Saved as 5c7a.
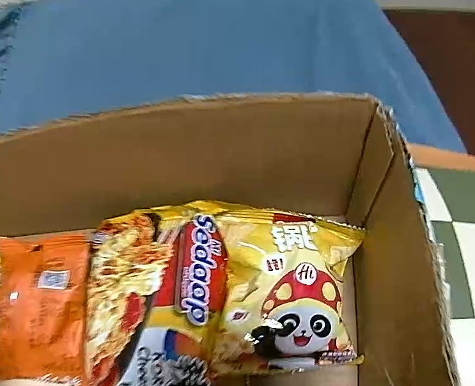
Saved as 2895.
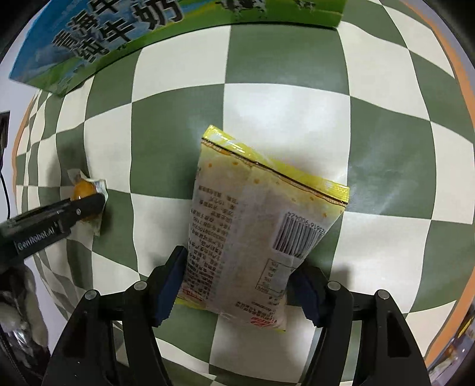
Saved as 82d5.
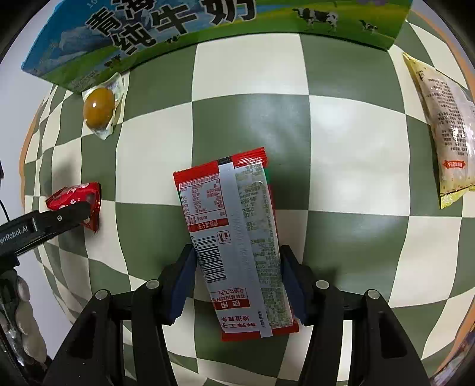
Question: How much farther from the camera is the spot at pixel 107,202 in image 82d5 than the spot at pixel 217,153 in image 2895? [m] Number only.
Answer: 0.054

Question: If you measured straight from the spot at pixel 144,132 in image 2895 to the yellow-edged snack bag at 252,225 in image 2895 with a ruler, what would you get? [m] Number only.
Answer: 0.106

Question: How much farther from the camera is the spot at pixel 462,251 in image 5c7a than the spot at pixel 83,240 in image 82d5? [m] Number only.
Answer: 0.062

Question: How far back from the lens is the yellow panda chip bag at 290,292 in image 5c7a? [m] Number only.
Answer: 0.188

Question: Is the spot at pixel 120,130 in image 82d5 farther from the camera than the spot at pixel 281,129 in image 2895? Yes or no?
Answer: Yes

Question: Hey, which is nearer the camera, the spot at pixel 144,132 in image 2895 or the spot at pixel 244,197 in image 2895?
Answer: spot at pixel 244,197 in image 2895

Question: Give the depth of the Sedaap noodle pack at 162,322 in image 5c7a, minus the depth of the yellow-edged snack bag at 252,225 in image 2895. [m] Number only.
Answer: 0.090

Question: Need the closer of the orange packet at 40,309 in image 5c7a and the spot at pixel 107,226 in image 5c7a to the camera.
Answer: orange packet at 40,309 in image 5c7a

